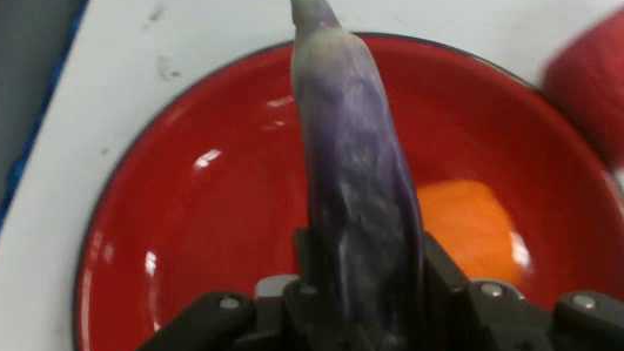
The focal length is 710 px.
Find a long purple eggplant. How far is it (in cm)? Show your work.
Position in the image: (363, 213)
Endpoints: (309, 186), (409, 171)
Apparent size = √((409 − 309)² + (186 − 171)²) = 101 px
Real size ≈ 2.3 cm
Depth = focal length × real size ÷ apparent size = 710 × 2.3 ÷ 101 = 16.2 cm
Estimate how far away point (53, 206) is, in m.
0.369
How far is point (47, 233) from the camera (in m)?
0.364
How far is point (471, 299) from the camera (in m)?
0.132
